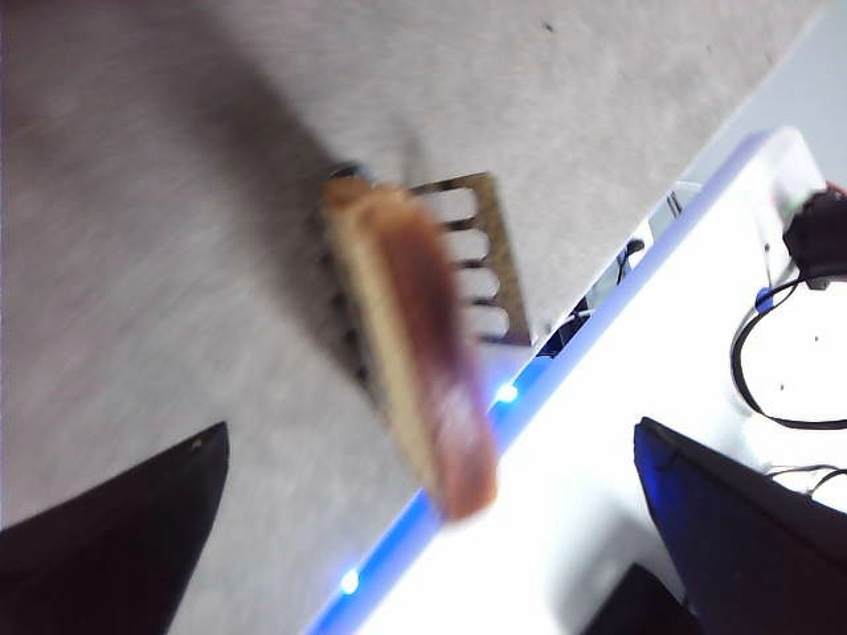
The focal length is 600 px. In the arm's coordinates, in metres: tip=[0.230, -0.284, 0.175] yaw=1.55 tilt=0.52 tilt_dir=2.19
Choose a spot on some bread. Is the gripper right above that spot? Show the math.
Bread: at (410, 357)
Where the gripper would land: (284, 366)
Error right in the picture ≈ 0.018 m
Error up in the picture ≈ 0.014 m
Picture right, in the arm's axes = (cos(yaw), sin(yaw)) = (cos(1.55), sin(1.55)) = (0.021, 1.000)
Picture up, in the arm's axes = (-sin(yaw), cos(yaw)) = (-1.000, 0.021)
Move = error right × picture right + error up × picture up = 0.018 × (0.021, 1.000) + 0.014 × (-1.000, 0.021) = (-0.014, 0.018) m
Target = tip + move = (0.230, -0.284) + (-0.014, 0.018) = (0.216, -0.266) m
Length of the move = √((-0.014)² + 0.018²) = 0.023 m
Lined up (within 0.02 m)? 0.023 ≥ 0.02, so no
